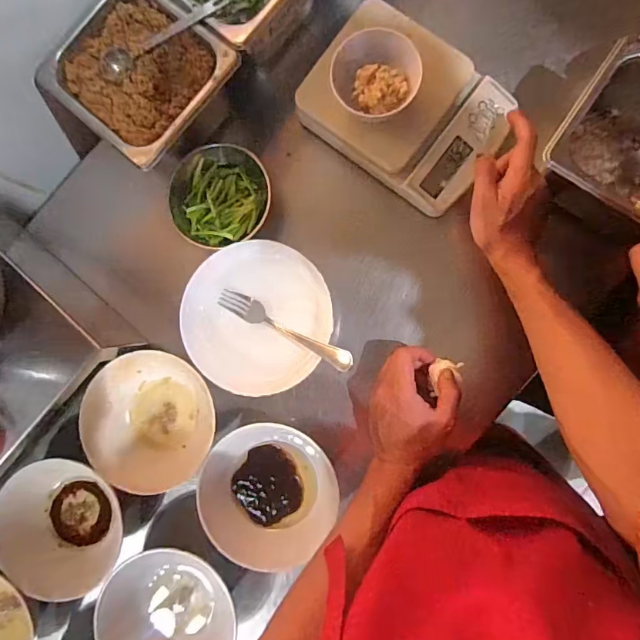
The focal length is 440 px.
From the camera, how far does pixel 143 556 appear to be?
50.9 cm

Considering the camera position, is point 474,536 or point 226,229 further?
point 226,229

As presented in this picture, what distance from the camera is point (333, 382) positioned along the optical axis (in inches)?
21.32

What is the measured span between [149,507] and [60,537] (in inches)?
4.13

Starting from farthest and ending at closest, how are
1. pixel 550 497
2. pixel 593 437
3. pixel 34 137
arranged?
1. pixel 34 137
2. pixel 550 497
3. pixel 593 437

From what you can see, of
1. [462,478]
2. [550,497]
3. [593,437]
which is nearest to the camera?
[593,437]

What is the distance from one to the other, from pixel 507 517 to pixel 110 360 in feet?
1.435

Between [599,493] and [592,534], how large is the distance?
0.125ft

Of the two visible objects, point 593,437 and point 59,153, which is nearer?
point 593,437

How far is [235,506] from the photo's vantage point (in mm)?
509

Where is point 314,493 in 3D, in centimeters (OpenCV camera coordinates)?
(-0.6, 19.9, 52.2)

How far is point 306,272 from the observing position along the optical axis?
0.490 metres

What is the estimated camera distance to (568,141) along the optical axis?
499 millimetres

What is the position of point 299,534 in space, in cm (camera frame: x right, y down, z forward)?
(-2.3, 24.1, 51.1)

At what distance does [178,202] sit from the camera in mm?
532

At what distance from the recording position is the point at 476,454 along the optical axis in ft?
1.587

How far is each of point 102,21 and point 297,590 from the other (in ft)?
2.018

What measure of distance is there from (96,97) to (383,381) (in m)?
0.438

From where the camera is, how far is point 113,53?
0.472 meters

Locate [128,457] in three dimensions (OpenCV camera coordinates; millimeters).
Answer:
(-225, 161, 529)

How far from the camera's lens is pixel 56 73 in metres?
0.479

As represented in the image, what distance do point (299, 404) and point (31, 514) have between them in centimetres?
33.4

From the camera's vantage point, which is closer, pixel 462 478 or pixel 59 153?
pixel 462 478
